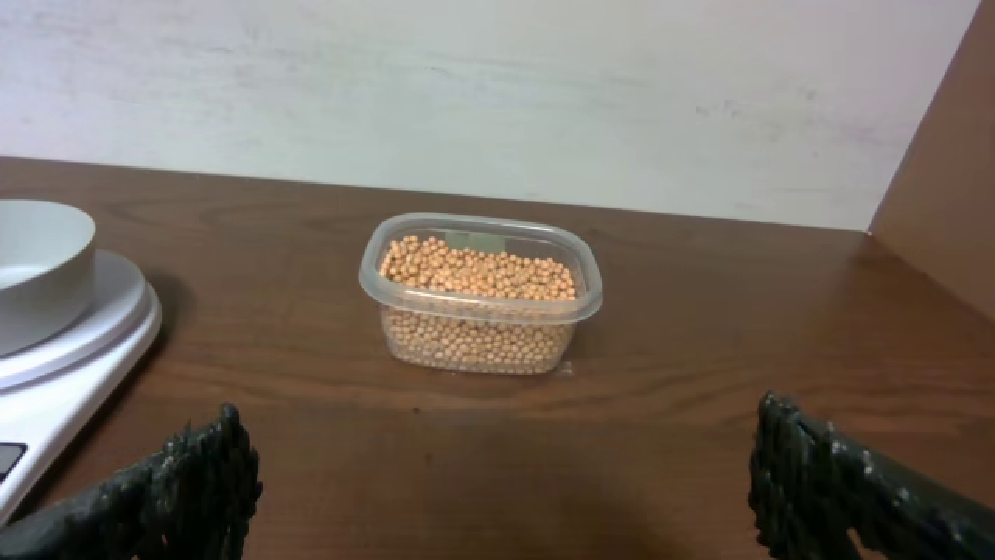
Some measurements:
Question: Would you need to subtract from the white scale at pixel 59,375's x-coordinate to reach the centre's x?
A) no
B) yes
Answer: A

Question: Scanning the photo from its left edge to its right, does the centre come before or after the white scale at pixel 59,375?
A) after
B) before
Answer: A

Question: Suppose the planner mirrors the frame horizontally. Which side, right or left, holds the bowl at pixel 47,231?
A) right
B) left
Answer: A

